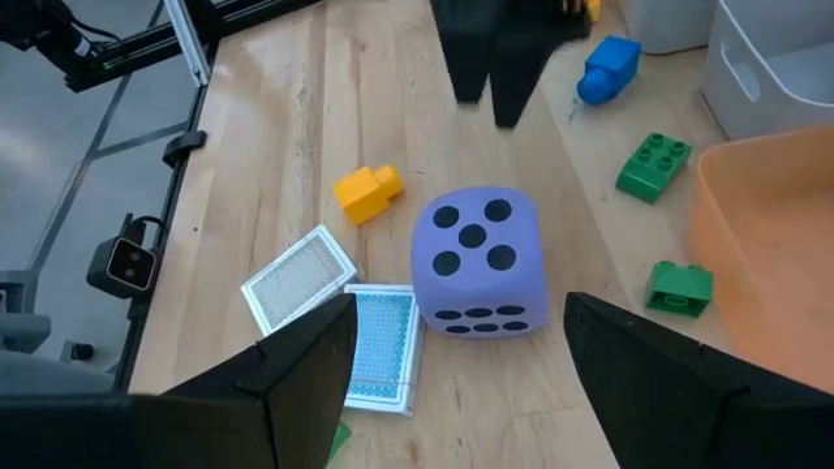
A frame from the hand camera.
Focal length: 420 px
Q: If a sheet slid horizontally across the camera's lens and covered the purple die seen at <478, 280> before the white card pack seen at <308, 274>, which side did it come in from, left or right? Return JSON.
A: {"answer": "right"}
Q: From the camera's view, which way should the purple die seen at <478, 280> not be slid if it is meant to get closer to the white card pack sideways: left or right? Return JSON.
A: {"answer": "right"}
